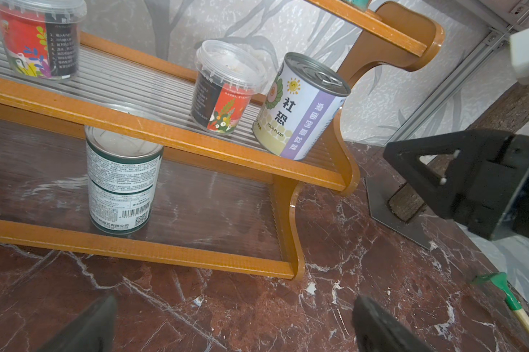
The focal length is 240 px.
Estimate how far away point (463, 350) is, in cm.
38.5
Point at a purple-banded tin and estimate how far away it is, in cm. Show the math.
Location: (309, 91)
Edge pixels: (268, 93), (328, 124)
Apparent size = √((328 − 268)² + (124 − 93)²) = 68 px
Actual size ≈ 6.7 cm
Depth = focal length × actual size / apparent size = 240 × 6.7 / 68 = 23.6 cm
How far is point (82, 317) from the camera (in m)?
0.082
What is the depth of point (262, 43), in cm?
51.1
